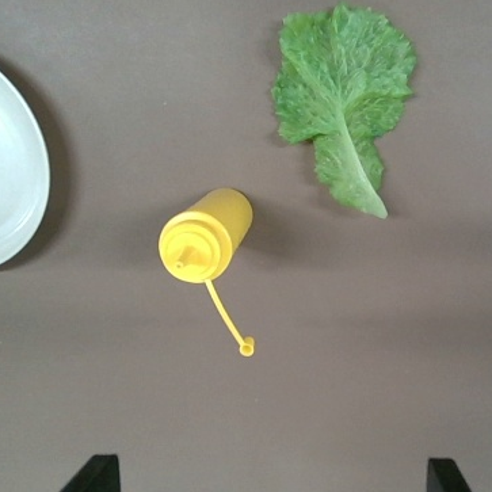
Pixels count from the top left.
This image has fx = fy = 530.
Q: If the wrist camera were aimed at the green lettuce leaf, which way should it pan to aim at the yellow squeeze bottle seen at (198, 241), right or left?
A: left
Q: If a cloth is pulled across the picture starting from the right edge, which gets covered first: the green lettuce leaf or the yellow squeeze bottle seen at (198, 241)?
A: the green lettuce leaf
